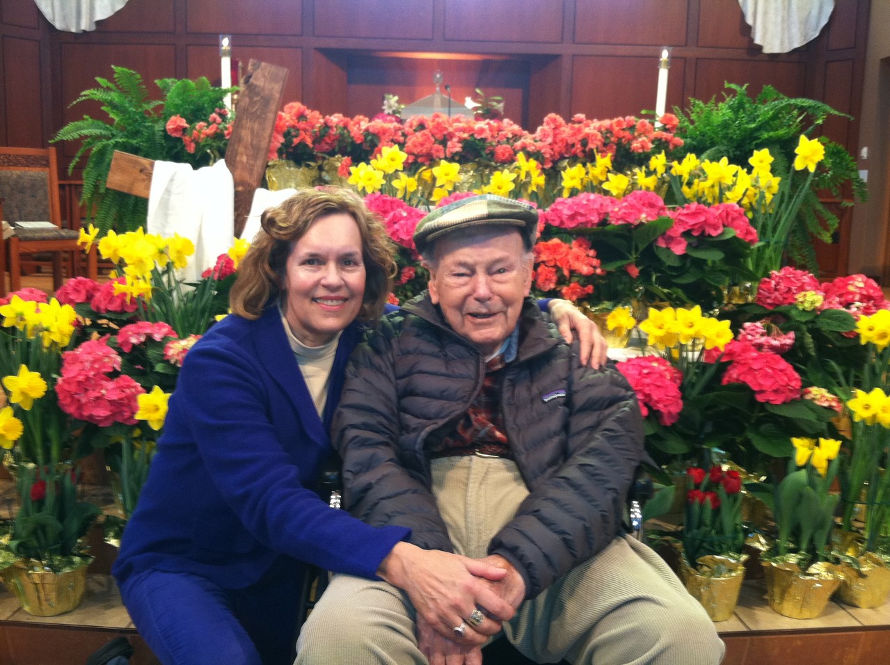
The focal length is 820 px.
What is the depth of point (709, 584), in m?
1.812
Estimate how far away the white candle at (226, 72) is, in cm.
320.5
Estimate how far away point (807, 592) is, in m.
1.836
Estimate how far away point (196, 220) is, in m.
2.570
